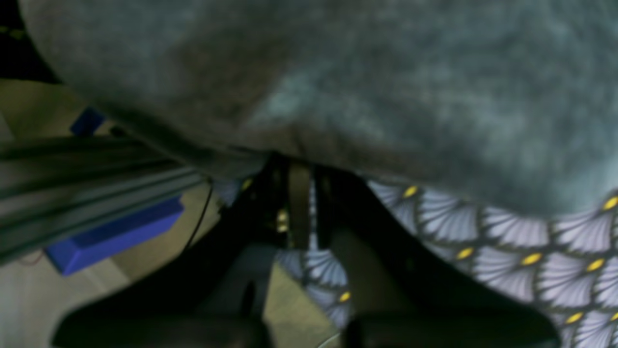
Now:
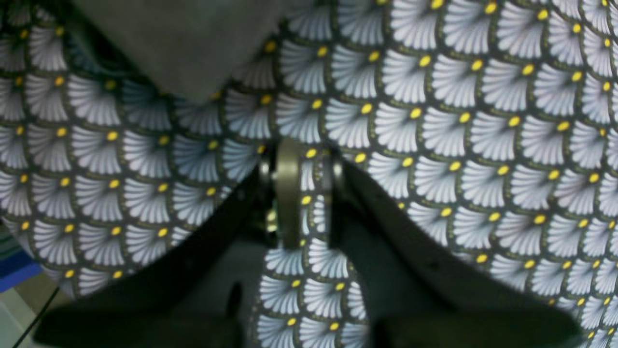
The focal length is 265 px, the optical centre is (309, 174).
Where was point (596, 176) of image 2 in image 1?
out of view
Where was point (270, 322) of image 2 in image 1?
[497, 263]
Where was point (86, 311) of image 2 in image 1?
on the gripper
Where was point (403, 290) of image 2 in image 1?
on the gripper
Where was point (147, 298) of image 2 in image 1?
on the gripper
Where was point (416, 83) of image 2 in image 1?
out of view
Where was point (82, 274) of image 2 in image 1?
hidden
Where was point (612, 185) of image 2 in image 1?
out of view
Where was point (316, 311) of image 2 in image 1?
[574, 248]
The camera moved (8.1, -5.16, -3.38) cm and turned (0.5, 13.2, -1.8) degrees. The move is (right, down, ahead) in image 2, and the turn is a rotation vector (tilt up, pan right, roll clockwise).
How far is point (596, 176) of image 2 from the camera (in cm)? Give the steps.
Same point in image 1: out of view, so can't triangulate
Estimated depth ≈ 15.1 cm
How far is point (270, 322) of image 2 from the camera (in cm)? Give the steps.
Same point in image 1: (497, 263)
Lens distortion: small
With the camera's turn undone = (497, 263) rotated by (-0.5, -13.2, 1.8) degrees = (415, 259)
Parallax in x = 415 − 270 = 145 px
Pixels from centre = 415 − 309 = 106 px
Depth = (focal length × move right − pixels from centre × move ahead) / parallax = (265 × 8.1 − 106 × (-3.38)) / 145 = (2146.5 − (-358.28)) / 145 = 2504.78 / 145 = 17.3 cm
